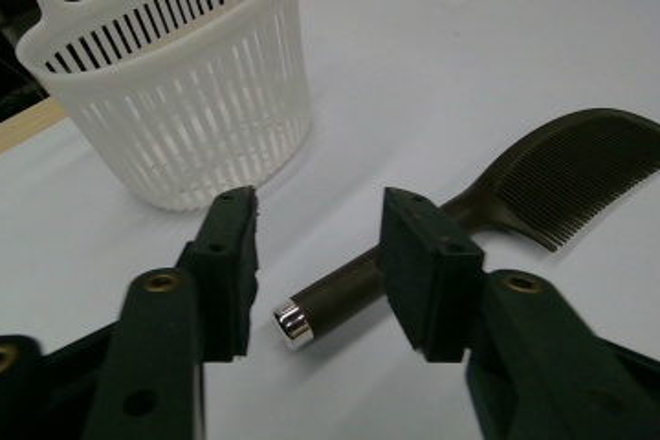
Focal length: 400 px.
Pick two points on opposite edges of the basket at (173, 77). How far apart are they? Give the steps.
Physical size: about 12.3 cm
Edges: (63, 105), (308, 105)
Size in the image = 308 - 63 = 245 px
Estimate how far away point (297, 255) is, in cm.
19.1
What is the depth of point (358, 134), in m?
0.240
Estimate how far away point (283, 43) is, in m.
0.187
